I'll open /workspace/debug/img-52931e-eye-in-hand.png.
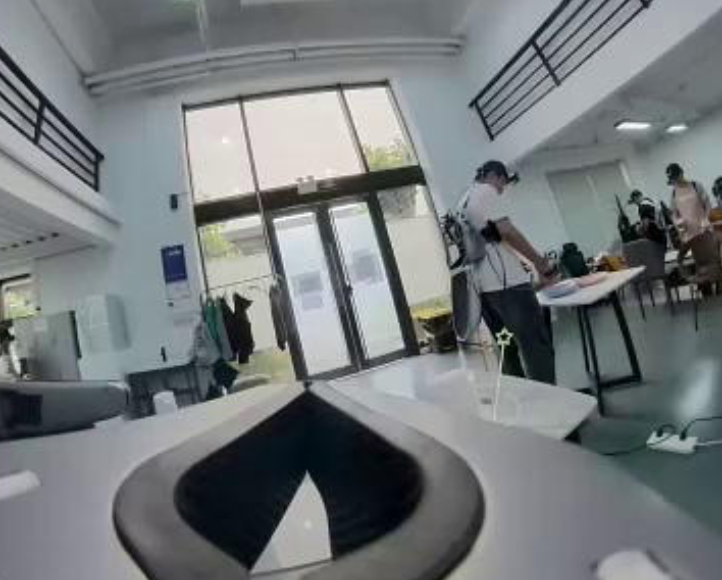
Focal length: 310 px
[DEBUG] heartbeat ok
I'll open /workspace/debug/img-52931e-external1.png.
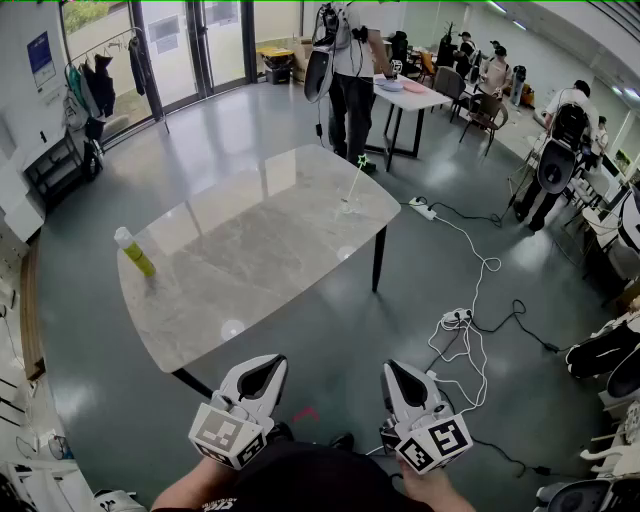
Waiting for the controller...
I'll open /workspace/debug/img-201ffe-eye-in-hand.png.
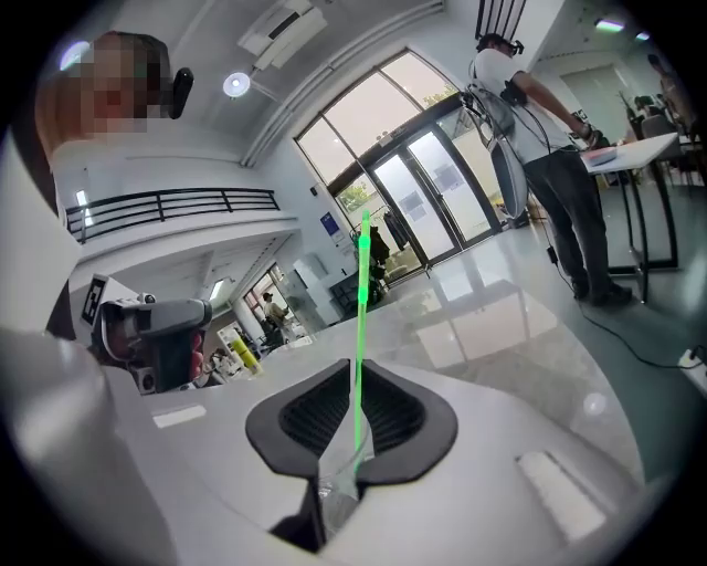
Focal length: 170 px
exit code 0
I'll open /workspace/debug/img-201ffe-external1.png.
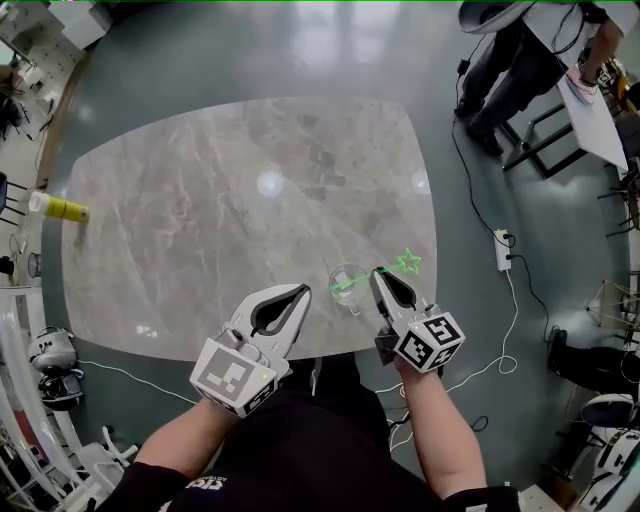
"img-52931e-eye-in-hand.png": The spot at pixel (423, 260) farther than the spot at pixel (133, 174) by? around 1.36 m
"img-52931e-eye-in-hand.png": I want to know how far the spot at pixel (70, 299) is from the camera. around 2.78 m
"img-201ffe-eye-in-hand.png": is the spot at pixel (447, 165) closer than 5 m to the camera yes
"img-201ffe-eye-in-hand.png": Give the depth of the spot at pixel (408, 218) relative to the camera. around 3.03 m
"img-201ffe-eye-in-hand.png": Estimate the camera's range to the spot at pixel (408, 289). around 2.83 m
